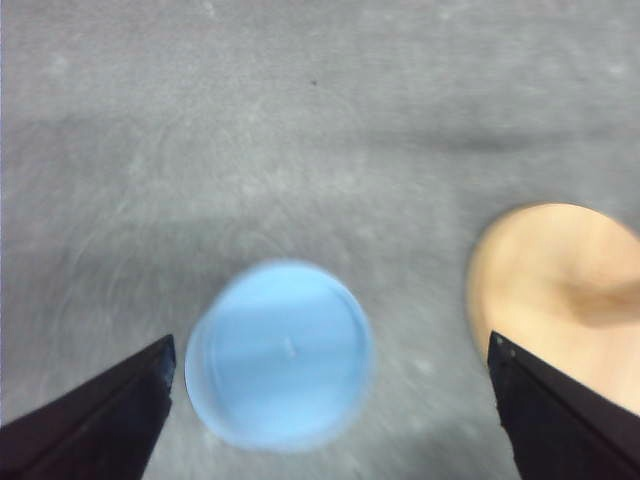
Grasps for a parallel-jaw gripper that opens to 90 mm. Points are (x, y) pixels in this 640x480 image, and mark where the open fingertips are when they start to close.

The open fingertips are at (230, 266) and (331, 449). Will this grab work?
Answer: Yes

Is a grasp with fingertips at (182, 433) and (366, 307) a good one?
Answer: Yes

